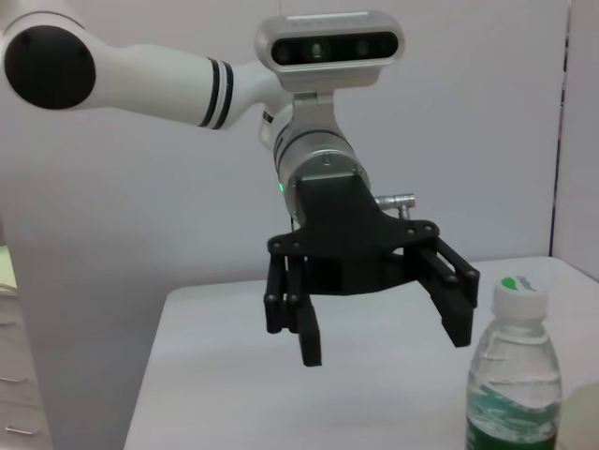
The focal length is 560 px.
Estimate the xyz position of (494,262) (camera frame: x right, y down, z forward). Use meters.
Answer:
(0.293, 0.057, 0.883)

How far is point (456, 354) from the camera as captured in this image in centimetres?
62.7

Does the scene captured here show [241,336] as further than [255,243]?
No

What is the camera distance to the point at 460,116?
2.704 ft

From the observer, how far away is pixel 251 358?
2.086ft

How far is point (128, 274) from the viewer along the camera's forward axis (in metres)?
0.846

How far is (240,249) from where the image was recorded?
2.798 feet

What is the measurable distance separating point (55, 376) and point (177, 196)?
347mm

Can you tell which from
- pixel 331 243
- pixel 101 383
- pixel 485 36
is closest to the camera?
pixel 331 243

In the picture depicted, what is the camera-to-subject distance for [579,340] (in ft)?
2.121

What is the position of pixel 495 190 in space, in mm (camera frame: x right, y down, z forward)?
(288, -54, 864)

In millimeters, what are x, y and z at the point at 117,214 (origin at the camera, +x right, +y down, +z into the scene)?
(-270, -17, 818)

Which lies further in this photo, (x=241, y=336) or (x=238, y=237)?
(x=238, y=237)

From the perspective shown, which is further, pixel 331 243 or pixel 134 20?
pixel 134 20

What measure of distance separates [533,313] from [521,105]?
55.6 cm

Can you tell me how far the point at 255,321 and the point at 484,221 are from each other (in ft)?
1.290

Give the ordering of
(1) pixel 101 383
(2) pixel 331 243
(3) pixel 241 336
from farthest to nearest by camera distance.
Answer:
(1) pixel 101 383 → (3) pixel 241 336 → (2) pixel 331 243

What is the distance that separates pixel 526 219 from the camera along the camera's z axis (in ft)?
2.896

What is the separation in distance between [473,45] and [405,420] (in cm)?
52.9

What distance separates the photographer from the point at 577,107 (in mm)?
801

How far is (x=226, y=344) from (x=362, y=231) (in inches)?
15.44

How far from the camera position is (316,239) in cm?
31.9

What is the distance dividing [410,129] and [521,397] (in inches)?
20.70
